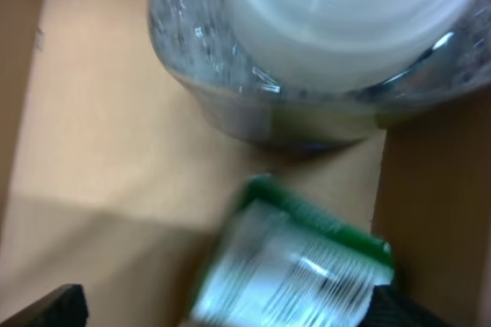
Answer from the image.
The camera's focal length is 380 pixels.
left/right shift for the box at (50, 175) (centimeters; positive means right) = -9
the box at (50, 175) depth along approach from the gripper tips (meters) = 0.10
